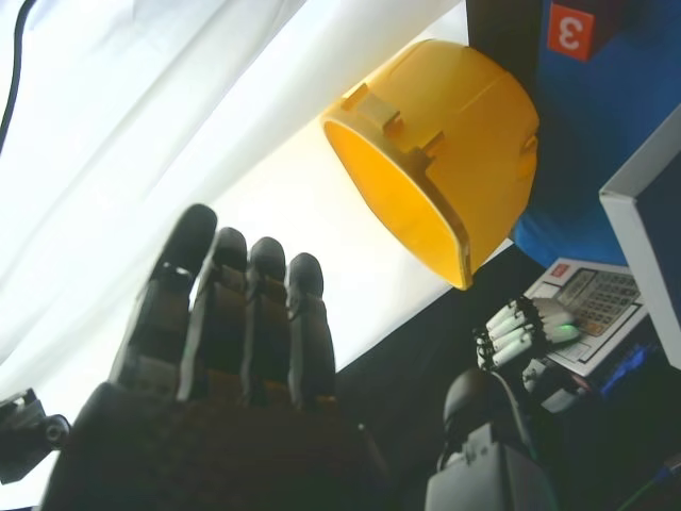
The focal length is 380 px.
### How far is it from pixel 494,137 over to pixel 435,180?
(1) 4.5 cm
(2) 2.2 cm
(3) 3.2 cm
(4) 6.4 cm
4

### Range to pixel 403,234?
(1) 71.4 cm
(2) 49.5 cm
2

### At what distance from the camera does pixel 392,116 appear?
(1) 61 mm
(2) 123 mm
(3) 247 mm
3

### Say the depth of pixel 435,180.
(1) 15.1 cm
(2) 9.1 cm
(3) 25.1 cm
3

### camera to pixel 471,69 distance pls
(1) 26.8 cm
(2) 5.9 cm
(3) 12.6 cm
1

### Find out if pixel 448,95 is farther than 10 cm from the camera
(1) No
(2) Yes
2

